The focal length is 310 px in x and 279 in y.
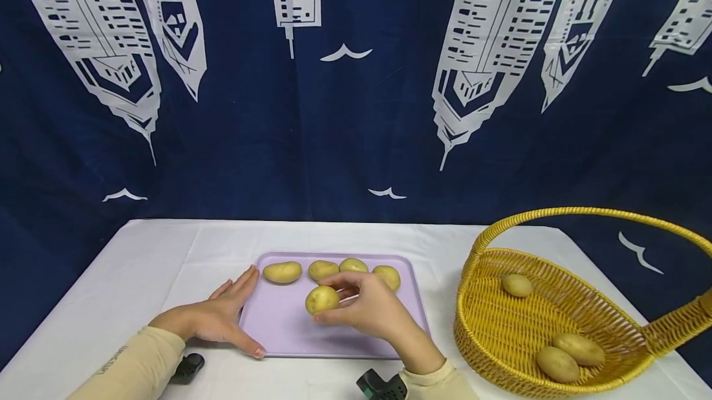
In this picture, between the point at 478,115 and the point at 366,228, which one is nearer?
the point at 478,115

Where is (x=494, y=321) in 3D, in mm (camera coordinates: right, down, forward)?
(229, 224, 527)

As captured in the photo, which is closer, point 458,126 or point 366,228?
point 458,126

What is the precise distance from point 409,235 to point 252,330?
15.28 inches

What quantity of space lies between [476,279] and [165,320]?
1.682ft

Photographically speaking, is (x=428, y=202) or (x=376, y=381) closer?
(x=376, y=381)

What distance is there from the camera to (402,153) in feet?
1.987

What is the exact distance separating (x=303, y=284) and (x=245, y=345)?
0.159 metres

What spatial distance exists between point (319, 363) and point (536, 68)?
1.887 ft

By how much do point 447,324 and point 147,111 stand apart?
646 millimetres

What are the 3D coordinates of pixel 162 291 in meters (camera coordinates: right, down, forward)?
(-0.341, 0.179, 0.520)

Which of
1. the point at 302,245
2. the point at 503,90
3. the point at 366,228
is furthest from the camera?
the point at 366,228

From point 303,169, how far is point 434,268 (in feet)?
1.100

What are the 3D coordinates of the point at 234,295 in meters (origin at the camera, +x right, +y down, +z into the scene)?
(-0.197, 0.172, 0.483)

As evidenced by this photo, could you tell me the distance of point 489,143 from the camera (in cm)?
58.0

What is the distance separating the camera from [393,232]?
0.704 meters

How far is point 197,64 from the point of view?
433 millimetres

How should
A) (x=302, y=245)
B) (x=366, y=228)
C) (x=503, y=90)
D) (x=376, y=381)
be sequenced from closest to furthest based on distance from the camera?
1. (x=376, y=381)
2. (x=503, y=90)
3. (x=302, y=245)
4. (x=366, y=228)

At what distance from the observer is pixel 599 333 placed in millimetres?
510

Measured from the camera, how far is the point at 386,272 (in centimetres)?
55.1

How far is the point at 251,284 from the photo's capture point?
0.516m

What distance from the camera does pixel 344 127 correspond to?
55.8cm

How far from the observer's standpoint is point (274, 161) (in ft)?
1.902
